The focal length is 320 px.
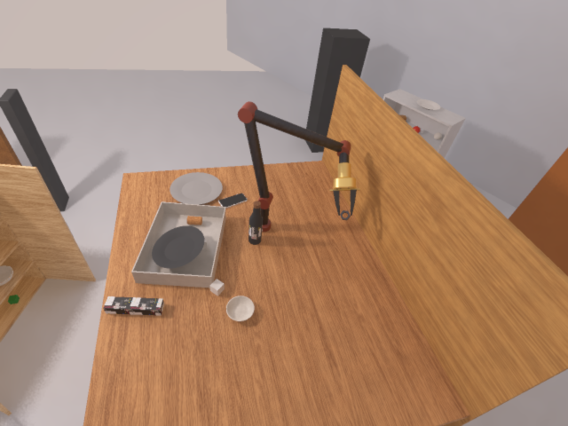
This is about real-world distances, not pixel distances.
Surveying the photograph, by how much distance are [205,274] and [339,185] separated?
67.8 centimetres

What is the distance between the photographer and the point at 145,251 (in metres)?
1.318

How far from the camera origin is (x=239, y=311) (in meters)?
1.209

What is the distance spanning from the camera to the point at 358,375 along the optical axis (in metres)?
1.086

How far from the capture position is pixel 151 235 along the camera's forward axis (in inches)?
54.23

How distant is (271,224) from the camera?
5.002 feet

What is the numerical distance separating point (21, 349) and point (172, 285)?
4.447 ft

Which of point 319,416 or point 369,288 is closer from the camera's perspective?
point 319,416

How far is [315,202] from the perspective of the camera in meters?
1.717

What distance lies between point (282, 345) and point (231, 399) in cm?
24.0

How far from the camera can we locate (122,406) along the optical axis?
0.952 m

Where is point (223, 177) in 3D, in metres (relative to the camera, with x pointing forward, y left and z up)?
(1.789, 0.343, 0.198)

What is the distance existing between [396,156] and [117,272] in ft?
3.985

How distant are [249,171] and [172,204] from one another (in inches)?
20.65

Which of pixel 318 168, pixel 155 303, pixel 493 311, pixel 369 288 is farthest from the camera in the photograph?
pixel 318 168

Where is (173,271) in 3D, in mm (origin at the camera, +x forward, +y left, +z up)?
(1308, 455, -240)

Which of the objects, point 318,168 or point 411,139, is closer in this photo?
point 411,139

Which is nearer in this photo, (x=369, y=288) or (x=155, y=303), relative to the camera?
(x=155, y=303)

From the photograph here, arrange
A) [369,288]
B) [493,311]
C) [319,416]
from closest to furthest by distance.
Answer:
[493,311], [319,416], [369,288]

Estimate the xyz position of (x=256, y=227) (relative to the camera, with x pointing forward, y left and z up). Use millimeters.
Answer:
(1380, 118, -64)

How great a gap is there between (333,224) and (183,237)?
72.6 cm

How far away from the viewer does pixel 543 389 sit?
2.015 meters

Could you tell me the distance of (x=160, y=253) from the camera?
1305 mm
